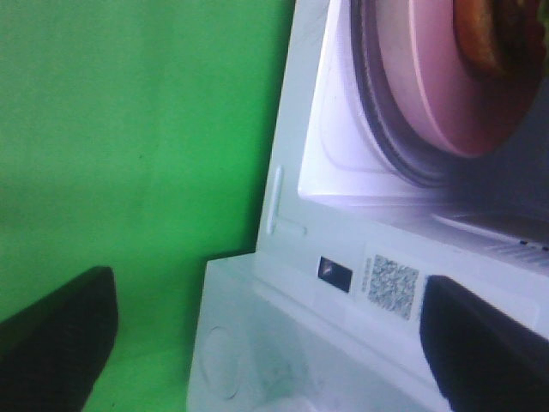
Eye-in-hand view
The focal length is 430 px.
Question: distance left right from fingers to the small code sticker? Roughly is fine.
Answer: About 5 cm right, I think.

Question: Let me know the depth of the small code sticker. Roughly is fine.
Answer: It's 19 cm away.

